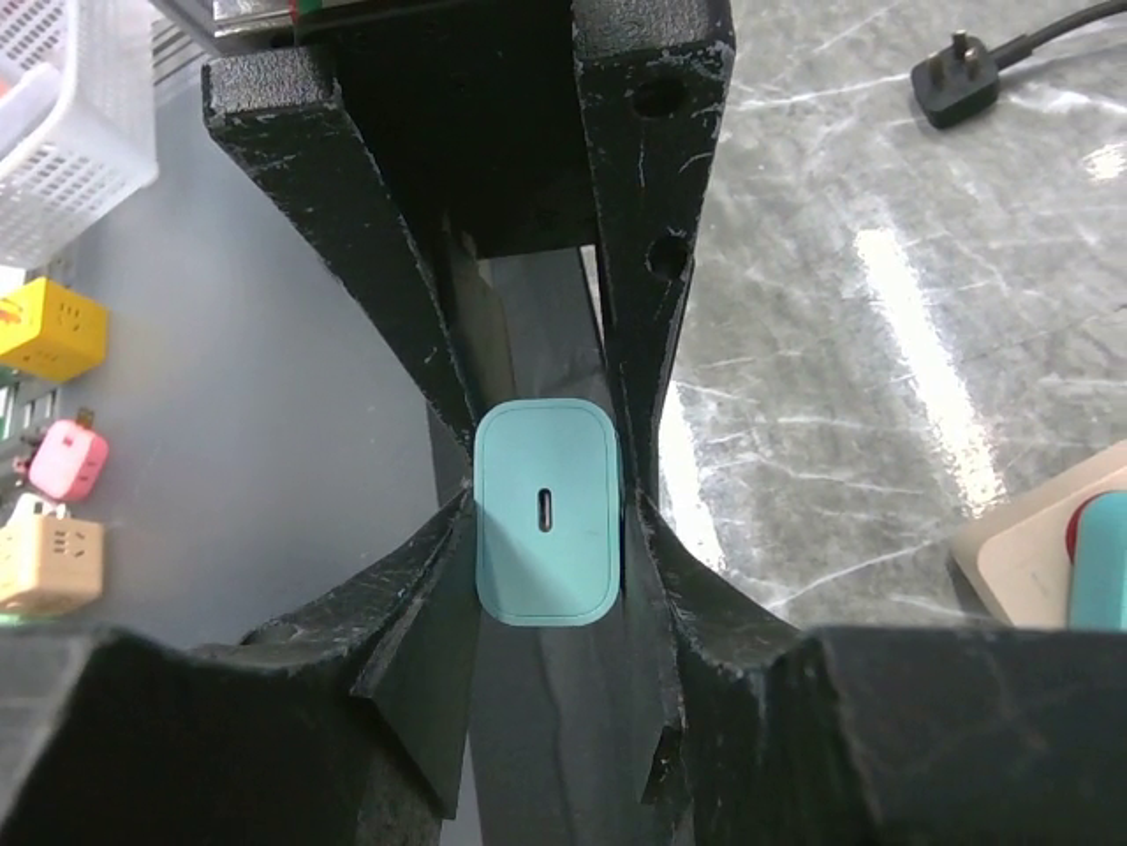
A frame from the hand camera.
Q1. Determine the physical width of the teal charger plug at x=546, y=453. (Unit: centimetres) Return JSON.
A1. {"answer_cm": 2.7}

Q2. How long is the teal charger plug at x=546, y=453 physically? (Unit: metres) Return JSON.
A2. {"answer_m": 0.042}

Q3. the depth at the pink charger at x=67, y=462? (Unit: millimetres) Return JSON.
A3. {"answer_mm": 556}

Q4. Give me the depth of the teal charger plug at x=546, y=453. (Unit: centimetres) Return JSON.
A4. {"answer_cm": 13.3}

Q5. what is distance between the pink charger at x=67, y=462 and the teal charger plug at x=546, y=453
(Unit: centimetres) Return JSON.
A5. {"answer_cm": 58.8}

